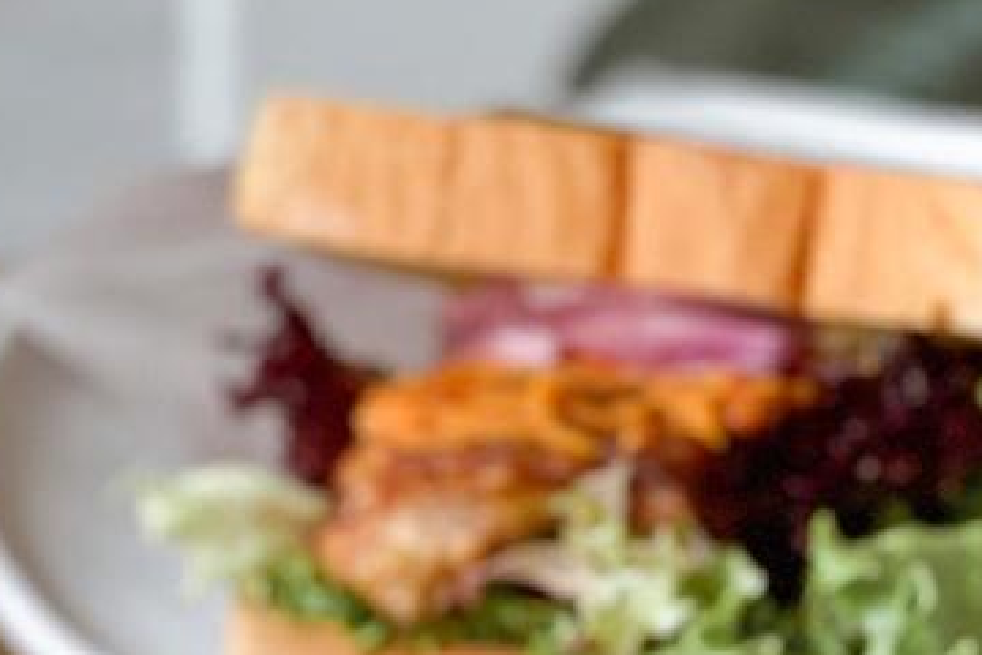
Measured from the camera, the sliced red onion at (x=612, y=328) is 0.795 m away.
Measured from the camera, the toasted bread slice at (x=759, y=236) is 0.767 m away.
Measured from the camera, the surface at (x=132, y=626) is 0.790 m away.
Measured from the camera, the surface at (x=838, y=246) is 0.764 m away.
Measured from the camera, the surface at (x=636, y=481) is 0.756 m away.
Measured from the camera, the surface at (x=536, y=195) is 0.775 m away.
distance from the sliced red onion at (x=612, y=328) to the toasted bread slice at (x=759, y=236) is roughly 0.034 m
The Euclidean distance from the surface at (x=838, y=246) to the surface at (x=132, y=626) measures 0.107 m.
